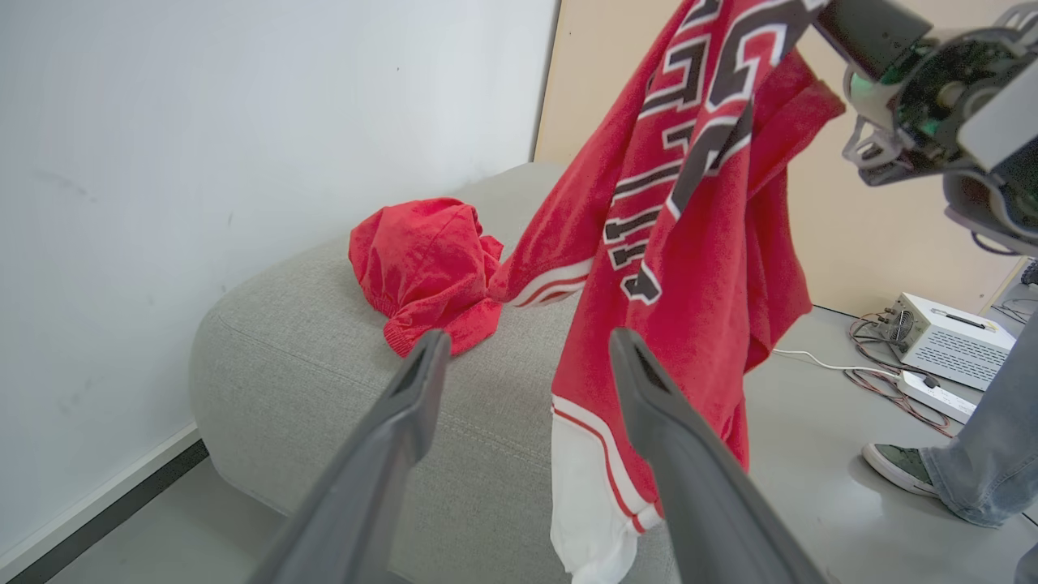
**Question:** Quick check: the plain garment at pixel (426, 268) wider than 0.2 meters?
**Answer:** no

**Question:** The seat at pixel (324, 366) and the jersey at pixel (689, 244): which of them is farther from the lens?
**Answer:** the seat

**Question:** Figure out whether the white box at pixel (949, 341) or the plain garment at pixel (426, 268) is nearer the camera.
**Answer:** the plain garment

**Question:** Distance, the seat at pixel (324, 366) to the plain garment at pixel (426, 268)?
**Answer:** 134 millimeters

